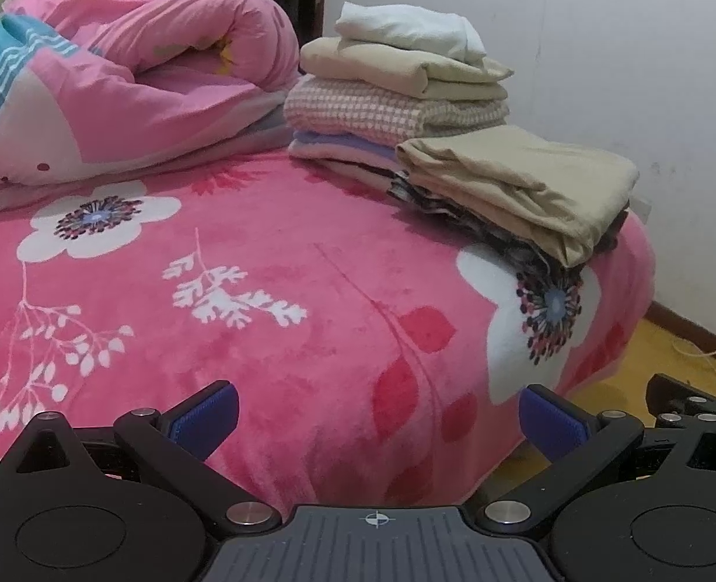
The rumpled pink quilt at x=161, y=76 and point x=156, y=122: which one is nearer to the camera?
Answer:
point x=156, y=122
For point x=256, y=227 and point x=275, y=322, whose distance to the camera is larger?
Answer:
point x=256, y=227
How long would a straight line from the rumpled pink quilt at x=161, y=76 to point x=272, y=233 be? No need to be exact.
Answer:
42 cm
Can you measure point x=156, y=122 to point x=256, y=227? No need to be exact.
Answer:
25 cm
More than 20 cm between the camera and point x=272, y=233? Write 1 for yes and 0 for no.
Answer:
1
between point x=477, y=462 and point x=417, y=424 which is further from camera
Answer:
point x=477, y=462
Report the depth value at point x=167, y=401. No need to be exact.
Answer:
26 cm
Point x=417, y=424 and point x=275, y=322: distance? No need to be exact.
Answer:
13 cm
